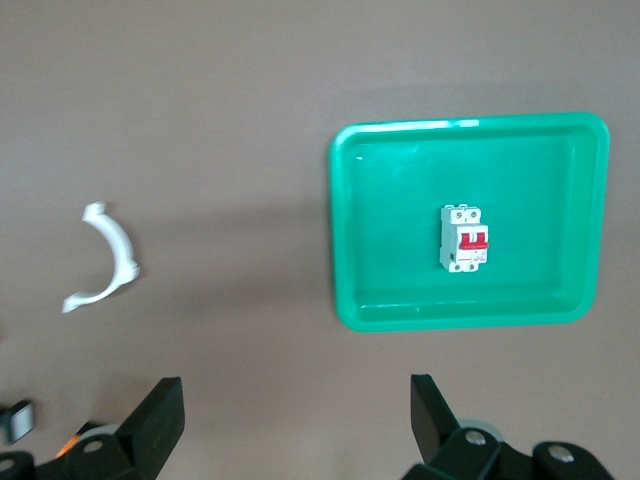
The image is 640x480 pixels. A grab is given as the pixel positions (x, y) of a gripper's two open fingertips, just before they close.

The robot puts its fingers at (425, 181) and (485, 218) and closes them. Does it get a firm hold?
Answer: No

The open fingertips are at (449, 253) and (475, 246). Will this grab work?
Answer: No

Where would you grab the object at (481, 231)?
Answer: [[436, 238], [490, 240]]

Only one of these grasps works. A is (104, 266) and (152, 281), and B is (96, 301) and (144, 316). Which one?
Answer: A

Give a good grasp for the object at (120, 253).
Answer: [[114, 265], [144, 276]]

